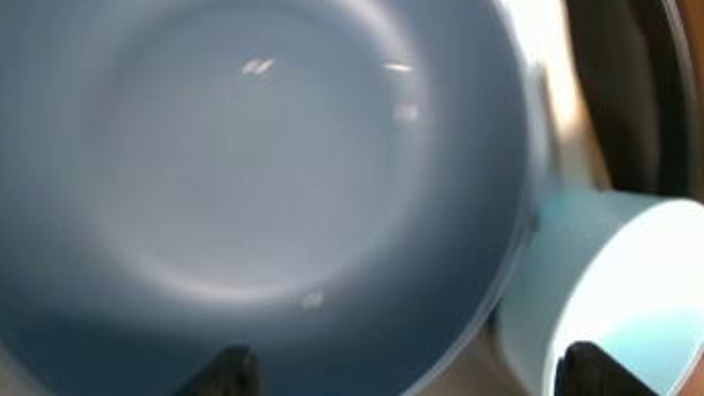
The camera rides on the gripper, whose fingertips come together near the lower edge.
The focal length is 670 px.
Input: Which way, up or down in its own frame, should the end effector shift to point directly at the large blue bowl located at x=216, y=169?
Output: Down
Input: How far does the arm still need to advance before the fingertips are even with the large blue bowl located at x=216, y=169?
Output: 15.5 cm
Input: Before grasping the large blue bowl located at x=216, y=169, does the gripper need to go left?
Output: Yep
